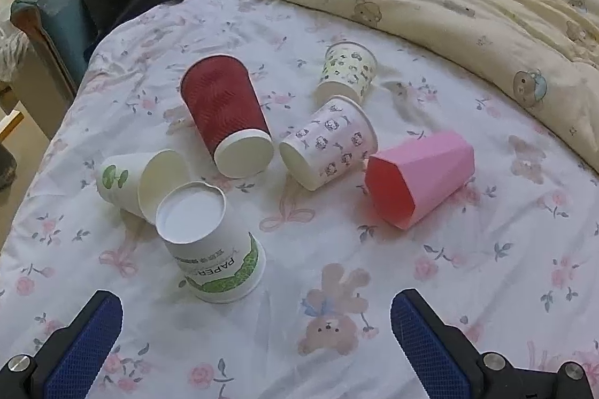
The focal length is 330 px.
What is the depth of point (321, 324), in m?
0.227
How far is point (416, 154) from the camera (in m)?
0.244
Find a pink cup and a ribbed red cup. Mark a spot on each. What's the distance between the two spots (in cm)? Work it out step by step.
Pink cup: pixel (410, 178), depth ~ 23.2 cm
Ribbed red cup: pixel (217, 91), depth ~ 32.8 cm
Gap across the image ~ 18.5 cm
Depth gap = 32.8 - 23.2 = 9.6 cm
Total distance = sqrt(gap across the image**2 + depth gap**2) = sqrt(18.5**2 + 9.6**2) = 20.8 cm
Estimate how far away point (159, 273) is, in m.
0.285
